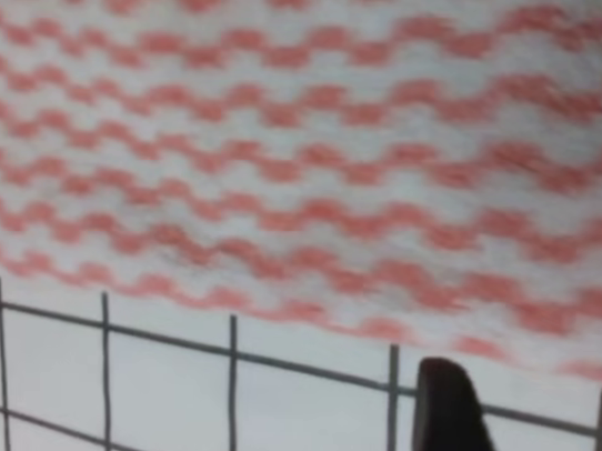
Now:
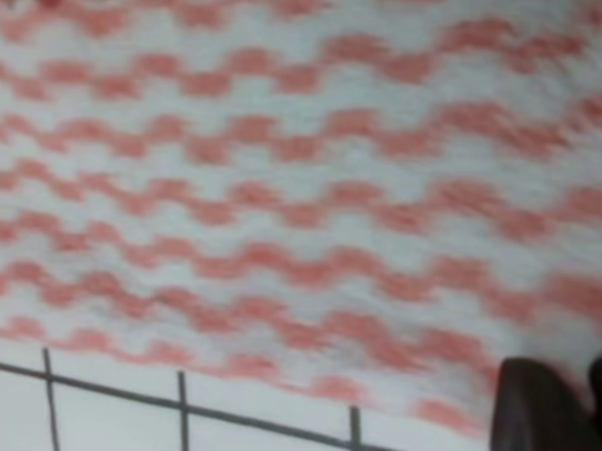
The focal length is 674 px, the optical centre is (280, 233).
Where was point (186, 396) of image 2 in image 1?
[236, 343]
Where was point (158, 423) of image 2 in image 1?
[207, 368]
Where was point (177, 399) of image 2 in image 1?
[227, 346]
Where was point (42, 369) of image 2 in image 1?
[100, 319]
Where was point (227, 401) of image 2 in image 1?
[274, 348]
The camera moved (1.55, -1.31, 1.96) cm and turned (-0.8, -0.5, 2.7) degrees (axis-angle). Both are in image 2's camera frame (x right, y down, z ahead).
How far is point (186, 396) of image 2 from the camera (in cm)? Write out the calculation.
Same point in image 1: (236, 343)
Lens distortion: small
Without the rotation = (236, 343) rotated by (0.8, 0.5, -2.7) degrees = (247, 335)
Disparity in x = 247 - 186 = 61 px
Pixels from centre = 247 - 280 = -33 px
Depth = (focal length · move right - pixels from centre · move ahead) / disparity = (674 · 1.55 - (-33) · 1.96) / 61 = (1044.7 - (-64.68)) / 61 = 1109.38 / 61 = 18.2 cm
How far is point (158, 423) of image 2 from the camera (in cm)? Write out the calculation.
Same point in image 1: (207, 368)
Lens distortion: small
Without the rotation = (207, 368) rotated by (0.8, 0.5, -2.7) degrees = (219, 361)
Disparity in y = 361 - 423 = -62 px
Pixels from centre = 361 - 233 = 128 px
Depth = (focal length · move down - pixels from centre · move ahead) / disparity = (674 · (-1.31) - 128 · 1.96) / (-62) = (-882.94 - 250.88) / (-62) = -1133.82 / (-62) = 18.3 cm
